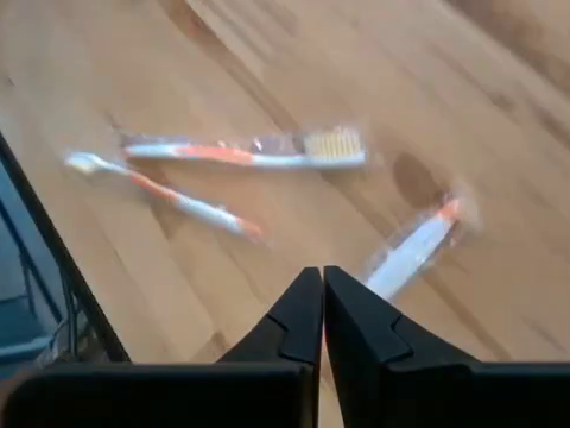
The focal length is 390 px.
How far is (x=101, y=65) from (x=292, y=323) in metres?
0.296

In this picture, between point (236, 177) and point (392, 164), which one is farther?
point (236, 177)

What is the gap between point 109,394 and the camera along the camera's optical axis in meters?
0.035

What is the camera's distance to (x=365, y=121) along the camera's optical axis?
0.192 meters

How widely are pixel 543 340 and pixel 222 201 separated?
0.588ft

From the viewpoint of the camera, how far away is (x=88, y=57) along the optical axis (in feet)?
0.988

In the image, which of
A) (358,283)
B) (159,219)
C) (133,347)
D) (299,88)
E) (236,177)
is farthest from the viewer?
(133,347)

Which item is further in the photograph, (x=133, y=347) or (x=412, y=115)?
(x=133, y=347)

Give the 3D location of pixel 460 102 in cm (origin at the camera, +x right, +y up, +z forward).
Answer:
(7.8, 4.9, 16.9)

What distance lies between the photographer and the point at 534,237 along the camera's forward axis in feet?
0.517

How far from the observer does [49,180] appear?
341 millimetres

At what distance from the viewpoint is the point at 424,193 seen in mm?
179

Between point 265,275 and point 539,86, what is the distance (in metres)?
0.163

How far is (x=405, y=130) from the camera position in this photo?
182mm

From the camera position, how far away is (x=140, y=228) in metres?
0.283

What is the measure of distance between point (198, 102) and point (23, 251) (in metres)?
2.181

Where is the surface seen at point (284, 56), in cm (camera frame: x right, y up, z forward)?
(0.0, 8.7, 21.3)
